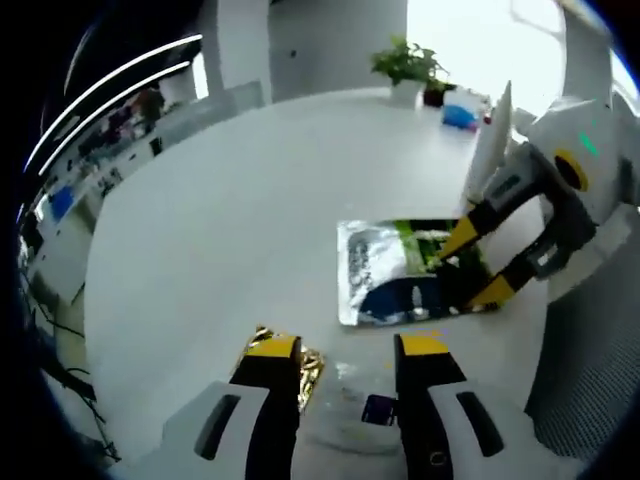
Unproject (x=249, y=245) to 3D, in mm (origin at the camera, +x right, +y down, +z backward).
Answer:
(-100, -1, -219)

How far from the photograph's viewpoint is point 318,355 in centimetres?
14.2

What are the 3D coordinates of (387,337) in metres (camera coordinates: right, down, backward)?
(0.036, 0.070, -0.151)

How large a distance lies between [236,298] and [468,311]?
21.1 cm

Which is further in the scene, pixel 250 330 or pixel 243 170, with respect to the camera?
pixel 243 170

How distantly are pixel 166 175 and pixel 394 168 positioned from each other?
0.556 meters

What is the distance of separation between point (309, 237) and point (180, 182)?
362 millimetres

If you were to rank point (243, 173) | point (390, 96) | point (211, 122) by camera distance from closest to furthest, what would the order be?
point (243, 173) → point (211, 122) → point (390, 96)

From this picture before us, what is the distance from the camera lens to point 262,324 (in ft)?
0.520

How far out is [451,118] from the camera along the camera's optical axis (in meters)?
0.541

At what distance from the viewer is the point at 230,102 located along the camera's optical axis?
0.806 m

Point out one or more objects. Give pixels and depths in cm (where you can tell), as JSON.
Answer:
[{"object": "upright white card", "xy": [492, 139], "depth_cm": 14.8}, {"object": "white round table", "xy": [219, 201], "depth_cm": 28.1}, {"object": "gold foil sachet", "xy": [308, 367], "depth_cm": 13.6}, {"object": "potted plant", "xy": [405, 62]}, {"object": "clear sachet", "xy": [371, 408]}]

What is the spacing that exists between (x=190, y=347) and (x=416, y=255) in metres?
0.232

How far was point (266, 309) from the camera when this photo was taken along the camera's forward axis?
168mm

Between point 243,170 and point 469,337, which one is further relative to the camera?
point 243,170

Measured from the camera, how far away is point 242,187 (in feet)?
0.992

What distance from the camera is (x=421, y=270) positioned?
0.189 m

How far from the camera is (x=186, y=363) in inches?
4.99
